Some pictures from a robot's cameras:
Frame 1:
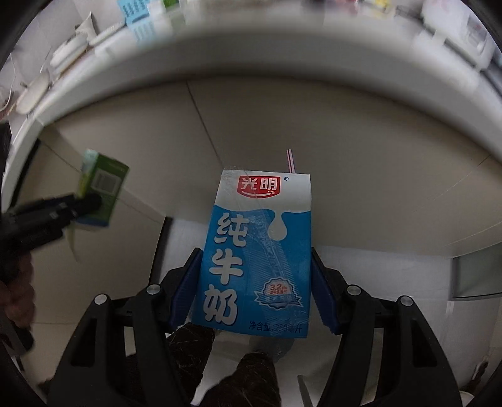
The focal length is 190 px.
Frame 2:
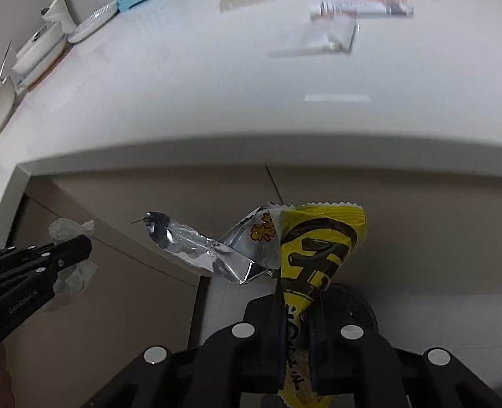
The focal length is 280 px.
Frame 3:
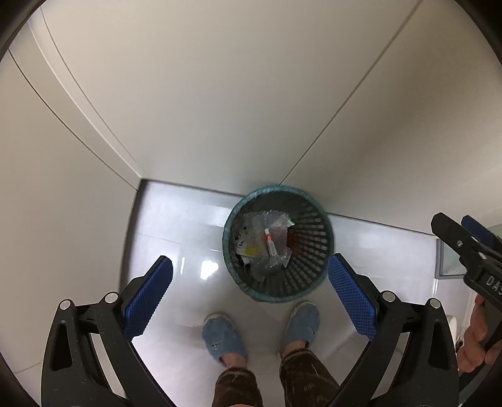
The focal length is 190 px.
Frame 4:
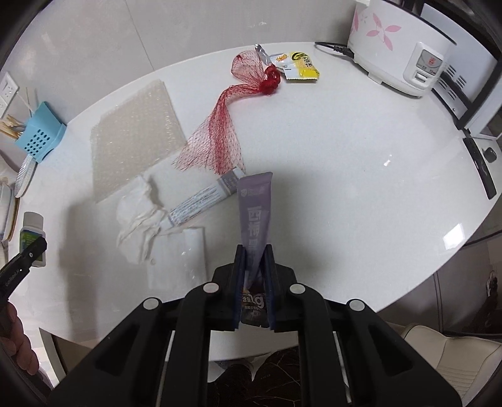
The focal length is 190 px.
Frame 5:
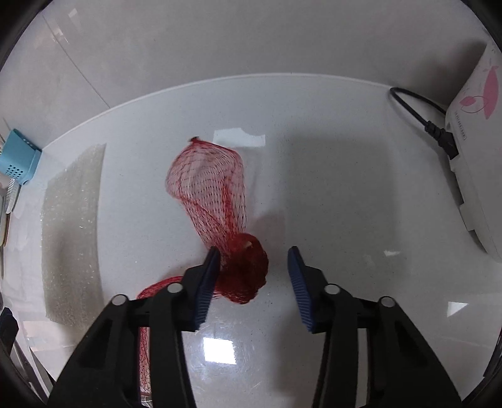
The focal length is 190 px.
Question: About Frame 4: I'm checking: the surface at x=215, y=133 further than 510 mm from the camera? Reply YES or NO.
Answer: NO.

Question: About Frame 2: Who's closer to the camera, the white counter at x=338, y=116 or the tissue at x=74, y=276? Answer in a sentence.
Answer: The white counter is closer.

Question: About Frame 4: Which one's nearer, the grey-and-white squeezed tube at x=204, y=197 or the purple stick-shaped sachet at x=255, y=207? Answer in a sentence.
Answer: That's the purple stick-shaped sachet.

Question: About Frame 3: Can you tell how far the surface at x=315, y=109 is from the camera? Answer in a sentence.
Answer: It's roughly 208 mm from the lens.

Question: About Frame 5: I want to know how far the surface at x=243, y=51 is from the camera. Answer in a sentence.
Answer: The camera is 159 mm from the surface at x=243, y=51.

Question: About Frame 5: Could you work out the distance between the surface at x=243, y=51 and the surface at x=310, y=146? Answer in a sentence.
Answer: It comes to 129 mm.

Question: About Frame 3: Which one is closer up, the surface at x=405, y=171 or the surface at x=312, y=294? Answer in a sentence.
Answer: The surface at x=405, y=171 is nearer the lens.

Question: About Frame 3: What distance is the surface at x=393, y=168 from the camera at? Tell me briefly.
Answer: Approximately 278 mm.

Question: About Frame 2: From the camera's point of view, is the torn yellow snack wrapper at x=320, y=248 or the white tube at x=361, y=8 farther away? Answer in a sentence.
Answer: The white tube is further.

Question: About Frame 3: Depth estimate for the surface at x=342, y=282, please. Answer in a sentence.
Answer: That's 88 mm.

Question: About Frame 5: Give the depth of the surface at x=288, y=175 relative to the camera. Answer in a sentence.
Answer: It's 149 mm away.

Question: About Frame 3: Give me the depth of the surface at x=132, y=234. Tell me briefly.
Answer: Depth: 631 mm.

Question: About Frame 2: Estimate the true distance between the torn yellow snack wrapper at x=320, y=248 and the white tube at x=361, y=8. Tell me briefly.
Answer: 257 mm

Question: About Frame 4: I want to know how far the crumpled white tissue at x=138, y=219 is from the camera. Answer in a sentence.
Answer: The depth is 196 mm.

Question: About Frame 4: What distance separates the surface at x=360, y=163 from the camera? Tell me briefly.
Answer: Somewhere near 220 mm.

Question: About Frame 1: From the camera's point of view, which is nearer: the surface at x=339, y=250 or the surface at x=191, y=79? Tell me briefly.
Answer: Looks like the surface at x=191, y=79.

